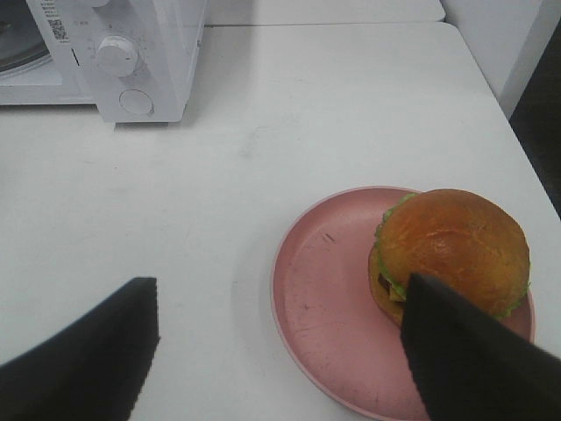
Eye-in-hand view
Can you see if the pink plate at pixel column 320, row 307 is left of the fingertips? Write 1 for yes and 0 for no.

0

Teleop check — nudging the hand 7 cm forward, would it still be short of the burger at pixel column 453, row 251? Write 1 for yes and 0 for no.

1

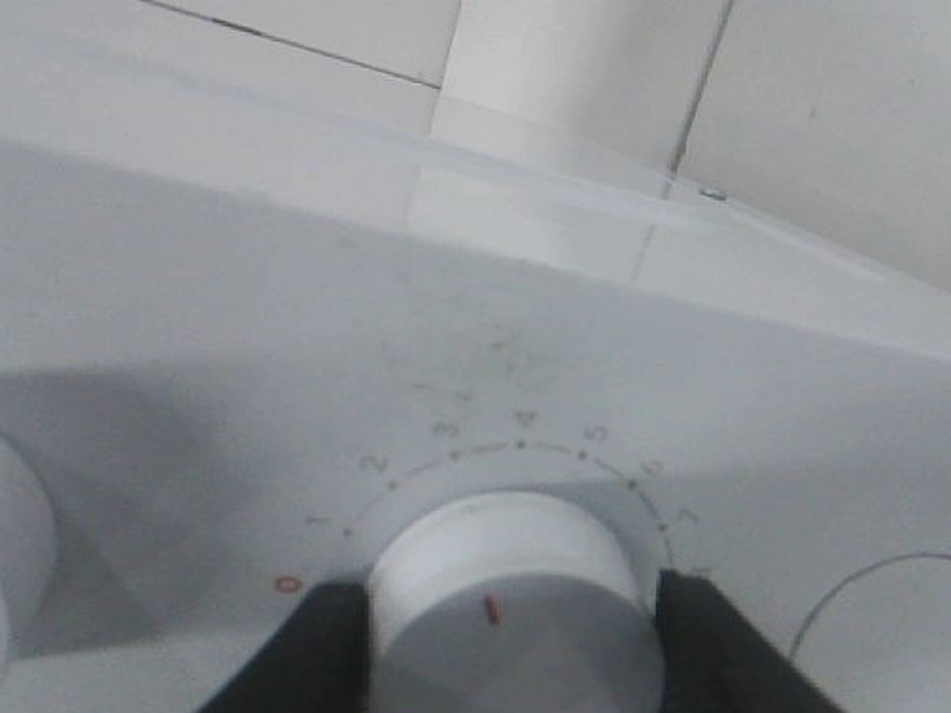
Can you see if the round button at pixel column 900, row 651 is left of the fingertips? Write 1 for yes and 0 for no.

0

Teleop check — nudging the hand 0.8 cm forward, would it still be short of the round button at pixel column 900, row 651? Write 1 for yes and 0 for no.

1

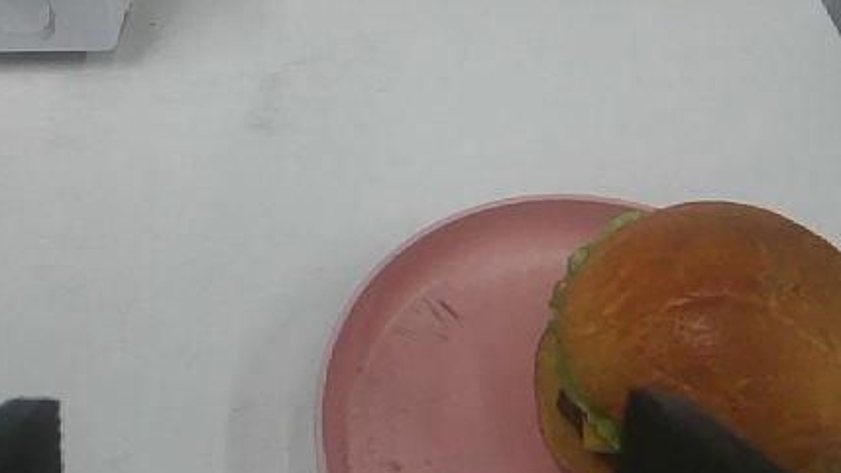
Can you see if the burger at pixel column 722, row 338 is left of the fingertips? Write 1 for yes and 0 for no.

0

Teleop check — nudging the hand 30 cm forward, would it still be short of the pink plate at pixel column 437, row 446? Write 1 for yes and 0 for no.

0

